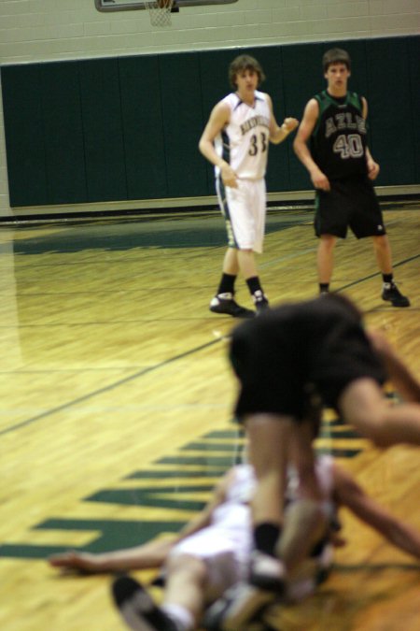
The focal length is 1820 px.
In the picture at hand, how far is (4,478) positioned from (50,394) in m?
2.43

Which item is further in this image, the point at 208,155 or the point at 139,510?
the point at 208,155

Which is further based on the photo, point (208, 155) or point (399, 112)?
point (399, 112)

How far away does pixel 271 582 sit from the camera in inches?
175

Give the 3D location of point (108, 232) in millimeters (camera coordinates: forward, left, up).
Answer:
(26256, 1460, 1197)

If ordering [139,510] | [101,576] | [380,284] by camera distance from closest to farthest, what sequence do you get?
[101,576], [139,510], [380,284]

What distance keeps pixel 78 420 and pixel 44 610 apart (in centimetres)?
369

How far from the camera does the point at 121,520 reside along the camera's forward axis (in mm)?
6306

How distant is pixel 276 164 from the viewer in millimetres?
28860

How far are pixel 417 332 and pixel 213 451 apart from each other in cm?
384

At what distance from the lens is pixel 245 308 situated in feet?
43.6

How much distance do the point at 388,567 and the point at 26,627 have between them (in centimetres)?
111

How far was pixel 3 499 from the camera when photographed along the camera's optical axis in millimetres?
6847

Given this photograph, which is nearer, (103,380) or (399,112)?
(103,380)

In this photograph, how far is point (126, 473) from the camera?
725 cm

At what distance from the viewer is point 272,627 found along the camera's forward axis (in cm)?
461

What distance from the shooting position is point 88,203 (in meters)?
30.5

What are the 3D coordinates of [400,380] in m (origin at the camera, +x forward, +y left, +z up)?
(5.41, -0.57, -0.19)

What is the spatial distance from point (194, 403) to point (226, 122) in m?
4.11

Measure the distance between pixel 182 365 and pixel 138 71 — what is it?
1954 cm

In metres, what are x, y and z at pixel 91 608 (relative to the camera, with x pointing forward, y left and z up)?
(5.05, 0.33, -0.81)

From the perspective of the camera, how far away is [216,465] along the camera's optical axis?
287 inches

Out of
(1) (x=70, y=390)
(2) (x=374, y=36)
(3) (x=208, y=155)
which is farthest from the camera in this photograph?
(2) (x=374, y=36)
